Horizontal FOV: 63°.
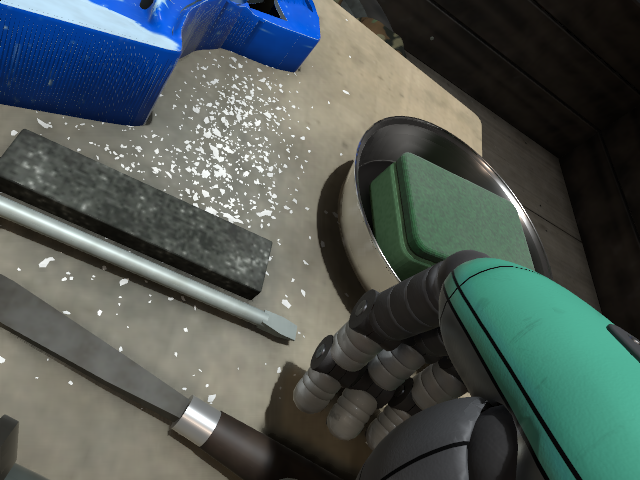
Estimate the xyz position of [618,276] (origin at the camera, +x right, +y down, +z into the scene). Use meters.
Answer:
(0.593, 0.073, 1.043)

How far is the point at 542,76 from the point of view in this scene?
44.77 inches

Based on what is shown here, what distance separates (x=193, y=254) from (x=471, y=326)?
0.137 metres

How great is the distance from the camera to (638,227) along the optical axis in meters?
1.049

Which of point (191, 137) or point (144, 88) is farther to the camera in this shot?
point (191, 137)

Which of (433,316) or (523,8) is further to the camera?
(523,8)

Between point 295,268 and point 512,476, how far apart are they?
0.602ft

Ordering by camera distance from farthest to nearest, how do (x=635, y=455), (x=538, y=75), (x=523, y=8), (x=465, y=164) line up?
1. (x=538, y=75)
2. (x=523, y=8)
3. (x=465, y=164)
4. (x=635, y=455)

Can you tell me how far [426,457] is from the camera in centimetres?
9.4

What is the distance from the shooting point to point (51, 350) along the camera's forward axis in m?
0.175

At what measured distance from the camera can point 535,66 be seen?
3.674 feet

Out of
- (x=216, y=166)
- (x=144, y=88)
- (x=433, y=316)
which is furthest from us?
(x=216, y=166)

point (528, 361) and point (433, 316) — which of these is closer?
point (528, 361)

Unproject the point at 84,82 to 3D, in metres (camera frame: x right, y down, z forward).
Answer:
(-0.097, -0.065, 0.216)

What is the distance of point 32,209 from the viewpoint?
190 mm

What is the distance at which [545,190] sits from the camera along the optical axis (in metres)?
1.178

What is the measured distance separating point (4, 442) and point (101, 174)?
0.117m

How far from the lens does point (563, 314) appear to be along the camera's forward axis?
0.339ft

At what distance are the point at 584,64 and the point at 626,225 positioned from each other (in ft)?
1.145

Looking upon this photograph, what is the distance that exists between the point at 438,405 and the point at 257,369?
0.131 meters

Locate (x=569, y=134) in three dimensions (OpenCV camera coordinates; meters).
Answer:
(0.596, -0.252, 1.253)

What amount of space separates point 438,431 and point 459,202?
0.693 feet

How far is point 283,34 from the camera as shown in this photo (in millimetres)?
312
